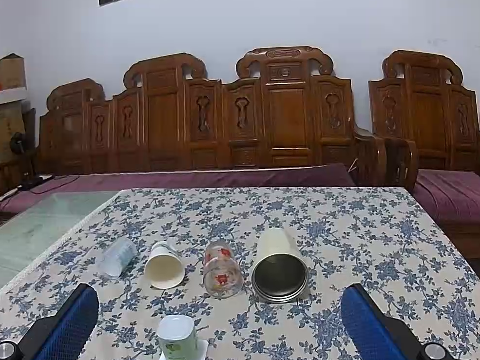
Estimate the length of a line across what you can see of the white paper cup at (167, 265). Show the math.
Actual span ≈ 6.8 cm
Endpoints: (145, 265), (183, 265)
Span in the image = 183 - 145 = 38 px
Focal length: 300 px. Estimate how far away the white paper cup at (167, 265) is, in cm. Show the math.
Depth = focal length * actual span / span in the image = 300 * 6.8 / 38 = 53.7 cm
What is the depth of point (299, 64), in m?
1.439
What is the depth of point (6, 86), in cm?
172.6
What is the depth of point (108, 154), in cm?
182.5
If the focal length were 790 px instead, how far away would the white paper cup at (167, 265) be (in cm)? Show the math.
Depth = focal length * actual span / span in the image = 790 * 6.8 / 38 = 141.4 cm
